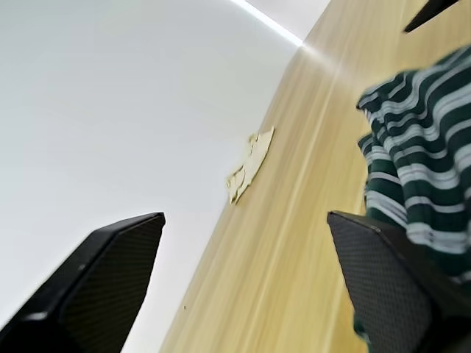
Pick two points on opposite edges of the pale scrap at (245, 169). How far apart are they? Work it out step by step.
Actual span ≈ 22.7 cm
Opposite edges: (228, 201), (266, 132)
Span in pixels = √((266 - 228)² + (201 - 132)²) = 79 px
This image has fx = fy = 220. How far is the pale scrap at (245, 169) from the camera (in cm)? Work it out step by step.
Distance = focal length · actual span / span in pixels = 220 · 22.7 / 79 = 63.2 cm
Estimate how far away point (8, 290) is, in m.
0.445
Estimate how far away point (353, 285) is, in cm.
8.3
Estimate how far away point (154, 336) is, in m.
0.533
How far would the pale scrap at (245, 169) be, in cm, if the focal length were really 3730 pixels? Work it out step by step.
Distance = focal length · actual span / span in pixels = 3730 · 22.7 / 79 = 1071.8 cm
